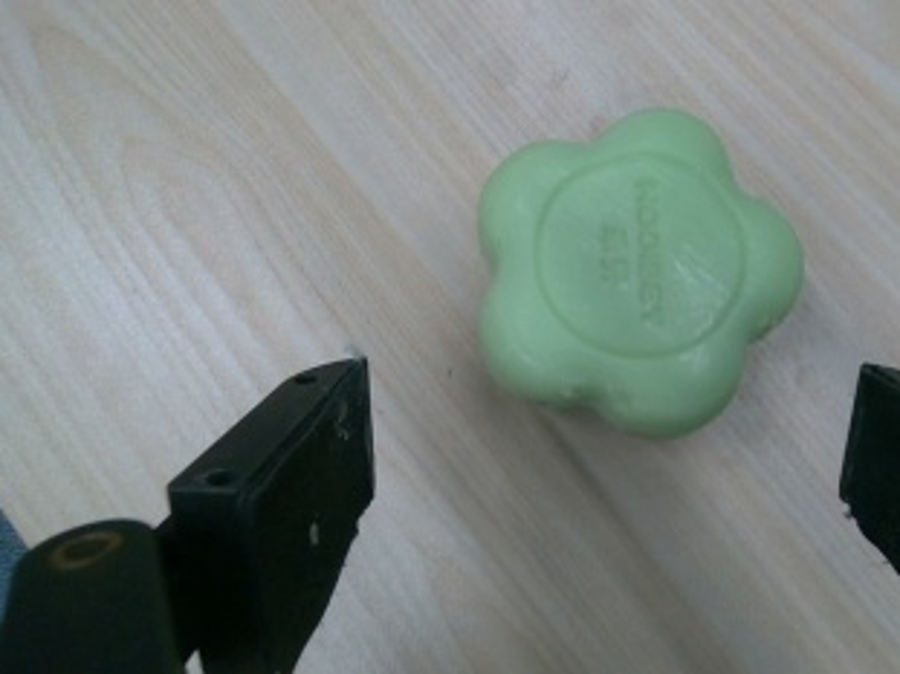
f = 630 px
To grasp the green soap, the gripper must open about 5.8 cm.
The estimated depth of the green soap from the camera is 11.5 cm.
